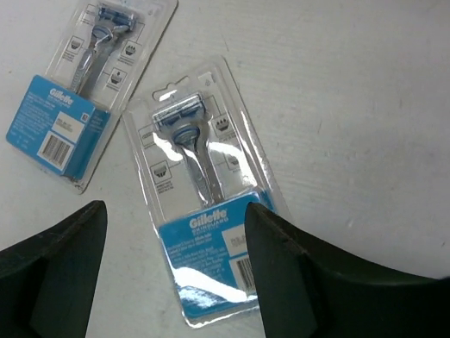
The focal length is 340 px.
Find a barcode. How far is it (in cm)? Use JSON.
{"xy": [55, 149], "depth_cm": 29.9}
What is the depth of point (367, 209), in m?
0.226
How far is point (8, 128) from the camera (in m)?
0.352
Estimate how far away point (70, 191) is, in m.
0.313
